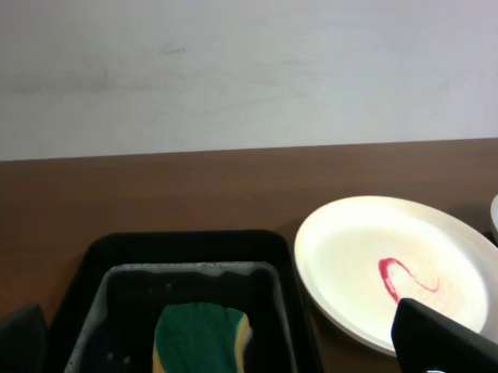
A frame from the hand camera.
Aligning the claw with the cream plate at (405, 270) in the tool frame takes 7.0 inches to the right and 5.7 inches down.
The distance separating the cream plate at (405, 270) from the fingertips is 12.1 inches.
